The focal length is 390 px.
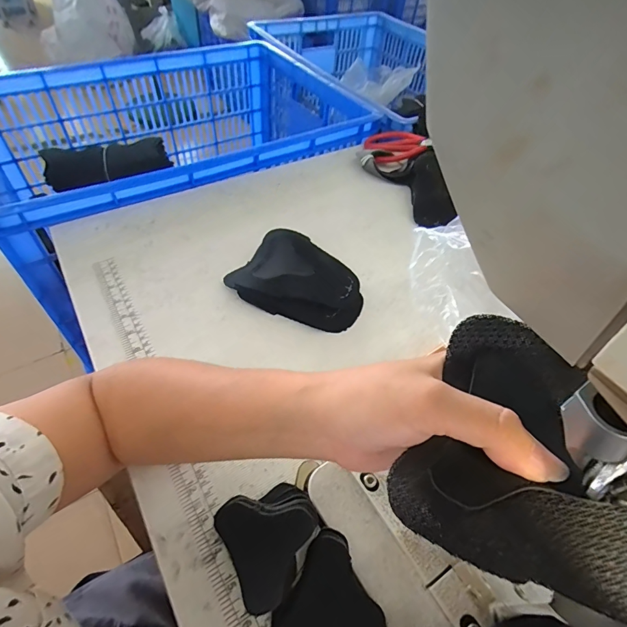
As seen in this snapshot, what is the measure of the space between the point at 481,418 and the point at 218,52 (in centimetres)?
113.9

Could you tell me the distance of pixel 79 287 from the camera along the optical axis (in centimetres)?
45.8

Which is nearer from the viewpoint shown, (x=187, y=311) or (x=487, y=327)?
(x=487, y=327)

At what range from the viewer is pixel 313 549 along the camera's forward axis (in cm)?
29.1

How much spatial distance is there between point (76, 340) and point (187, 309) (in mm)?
345

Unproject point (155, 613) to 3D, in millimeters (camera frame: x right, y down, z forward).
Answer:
(-158, 300, 388)

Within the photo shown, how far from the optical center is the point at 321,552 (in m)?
0.29

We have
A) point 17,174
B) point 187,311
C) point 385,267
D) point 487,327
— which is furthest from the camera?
point 17,174

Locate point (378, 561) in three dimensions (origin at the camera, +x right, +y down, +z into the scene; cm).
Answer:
(4.9, 18.6, 29.2)

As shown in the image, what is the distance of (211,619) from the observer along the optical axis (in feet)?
0.88

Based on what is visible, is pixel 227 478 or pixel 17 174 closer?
pixel 227 478

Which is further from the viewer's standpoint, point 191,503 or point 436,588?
point 191,503

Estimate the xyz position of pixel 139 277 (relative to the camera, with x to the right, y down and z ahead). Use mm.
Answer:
(-213, -44, 478)

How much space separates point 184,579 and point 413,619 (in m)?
0.17

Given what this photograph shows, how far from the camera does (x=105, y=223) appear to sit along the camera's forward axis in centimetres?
54.0

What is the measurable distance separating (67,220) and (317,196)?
36.3 cm

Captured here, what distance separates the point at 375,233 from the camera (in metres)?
0.56

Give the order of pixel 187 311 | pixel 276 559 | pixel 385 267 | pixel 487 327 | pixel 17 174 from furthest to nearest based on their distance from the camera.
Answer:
1. pixel 17 174
2. pixel 385 267
3. pixel 187 311
4. pixel 276 559
5. pixel 487 327

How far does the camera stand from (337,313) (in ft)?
1.44

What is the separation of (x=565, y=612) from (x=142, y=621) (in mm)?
386

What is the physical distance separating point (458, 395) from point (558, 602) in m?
0.10

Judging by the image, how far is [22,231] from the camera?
0.51 meters

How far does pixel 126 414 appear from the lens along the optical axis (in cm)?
26.2
